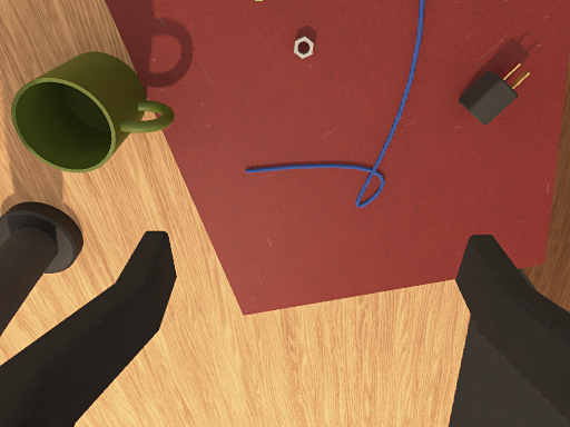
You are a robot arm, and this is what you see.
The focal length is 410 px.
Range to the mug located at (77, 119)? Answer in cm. about 40.0 cm
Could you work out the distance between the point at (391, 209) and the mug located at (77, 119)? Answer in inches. about 13.2 in
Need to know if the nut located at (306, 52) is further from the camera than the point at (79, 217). no
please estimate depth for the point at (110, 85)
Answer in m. about 0.337 m
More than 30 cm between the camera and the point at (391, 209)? yes
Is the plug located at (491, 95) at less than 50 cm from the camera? yes
